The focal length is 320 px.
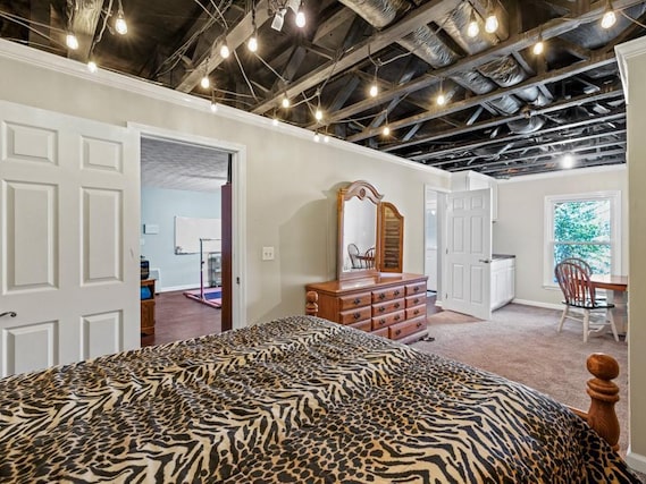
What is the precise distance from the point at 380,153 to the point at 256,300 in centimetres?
247

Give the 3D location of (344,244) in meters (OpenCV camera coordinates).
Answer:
(0.25, 0.03, 3.62)

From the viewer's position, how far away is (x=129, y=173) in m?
2.18

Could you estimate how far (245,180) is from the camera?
2.86 m

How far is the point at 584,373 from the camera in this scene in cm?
293

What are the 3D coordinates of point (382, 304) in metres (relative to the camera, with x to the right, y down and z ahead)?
(0.64, 0.67, 3.45)

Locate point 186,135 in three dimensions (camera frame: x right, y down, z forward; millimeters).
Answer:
(-1069, -839, 2528)

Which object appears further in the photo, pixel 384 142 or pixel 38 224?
pixel 384 142

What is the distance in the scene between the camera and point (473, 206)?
4806mm

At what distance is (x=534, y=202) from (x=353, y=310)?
14.8 feet

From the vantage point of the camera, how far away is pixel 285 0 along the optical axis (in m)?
1.40

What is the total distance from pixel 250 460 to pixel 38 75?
2508 mm

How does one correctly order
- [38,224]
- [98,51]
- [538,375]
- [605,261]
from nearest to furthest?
1. [38,224]
2. [98,51]
3. [538,375]
4. [605,261]

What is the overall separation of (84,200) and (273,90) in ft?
5.16

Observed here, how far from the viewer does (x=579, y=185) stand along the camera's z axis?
17.0 ft

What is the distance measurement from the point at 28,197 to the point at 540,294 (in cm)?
673

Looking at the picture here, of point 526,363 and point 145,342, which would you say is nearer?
point 526,363

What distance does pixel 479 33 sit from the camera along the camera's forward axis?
1.79 metres

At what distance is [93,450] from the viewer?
0.78m

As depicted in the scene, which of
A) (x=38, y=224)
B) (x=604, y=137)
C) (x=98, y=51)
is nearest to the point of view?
(x=38, y=224)

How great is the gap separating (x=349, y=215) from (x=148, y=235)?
5.25 metres

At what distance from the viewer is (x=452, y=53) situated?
203cm

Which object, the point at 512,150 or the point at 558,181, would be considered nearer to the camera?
the point at 512,150
